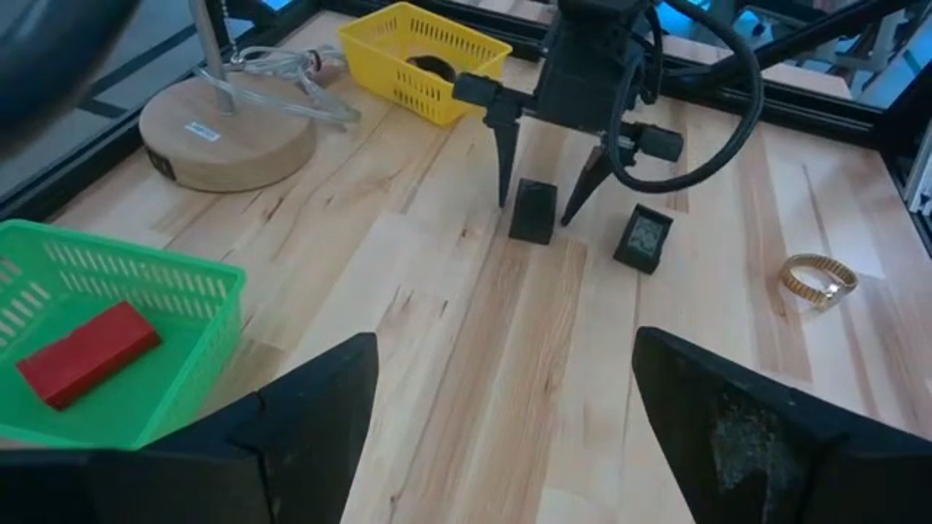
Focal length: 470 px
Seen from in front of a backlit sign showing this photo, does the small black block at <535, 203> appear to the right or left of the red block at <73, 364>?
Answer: right
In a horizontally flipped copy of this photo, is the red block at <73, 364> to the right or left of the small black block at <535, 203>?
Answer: right
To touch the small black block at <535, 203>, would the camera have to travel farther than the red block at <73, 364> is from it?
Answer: yes
